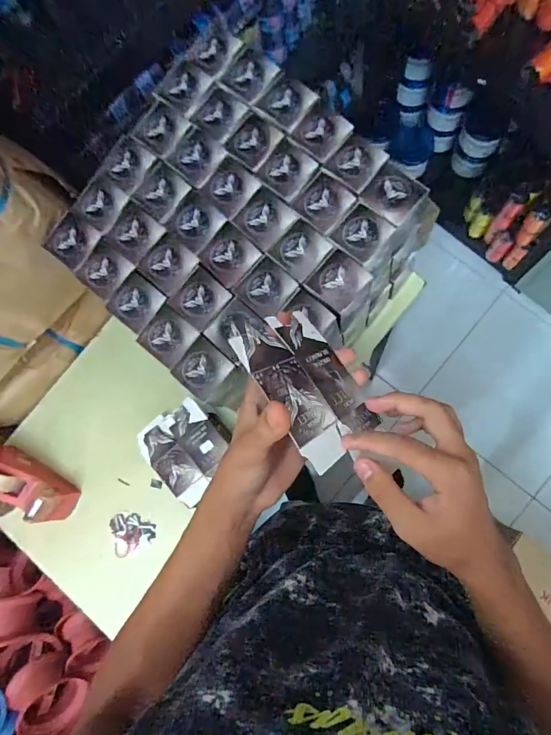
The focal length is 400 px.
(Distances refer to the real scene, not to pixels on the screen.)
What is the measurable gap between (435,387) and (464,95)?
0.900 meters

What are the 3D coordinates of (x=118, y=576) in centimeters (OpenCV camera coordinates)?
(-26.2, 35.7, 65.5)

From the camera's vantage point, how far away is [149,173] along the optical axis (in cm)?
54.8

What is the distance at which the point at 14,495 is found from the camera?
67.2 centimetres

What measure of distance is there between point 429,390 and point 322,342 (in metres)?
1.172

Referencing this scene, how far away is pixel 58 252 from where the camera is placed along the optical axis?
1.800ft

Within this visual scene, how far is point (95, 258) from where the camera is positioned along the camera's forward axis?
1.761ft

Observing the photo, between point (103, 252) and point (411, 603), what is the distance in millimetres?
523

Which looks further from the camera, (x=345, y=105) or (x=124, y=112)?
(x=345, y=105)

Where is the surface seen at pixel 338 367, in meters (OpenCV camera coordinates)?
(0.059, 0.003, 0.361)

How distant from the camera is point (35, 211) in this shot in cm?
53.8

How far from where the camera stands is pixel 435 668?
0.231 m

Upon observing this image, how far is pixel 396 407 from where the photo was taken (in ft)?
1.032

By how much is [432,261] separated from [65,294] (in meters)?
1.346

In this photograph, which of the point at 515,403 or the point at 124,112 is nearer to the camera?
the point at 124,112

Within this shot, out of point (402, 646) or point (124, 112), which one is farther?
point (124, 112)

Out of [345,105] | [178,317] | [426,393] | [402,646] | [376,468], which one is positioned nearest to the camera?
[402,646]

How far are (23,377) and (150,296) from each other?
13.53 inches

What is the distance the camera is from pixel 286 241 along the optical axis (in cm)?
49.9

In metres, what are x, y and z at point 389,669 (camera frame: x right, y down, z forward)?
(0.072, 0.190, 0.223)

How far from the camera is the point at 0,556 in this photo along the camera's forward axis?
0.827 meters

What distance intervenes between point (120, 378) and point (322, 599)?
1.752 feet

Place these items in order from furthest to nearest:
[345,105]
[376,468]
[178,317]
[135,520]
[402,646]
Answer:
[345,105] > [135,520] > [178,317] > [376,468] > [402,646]
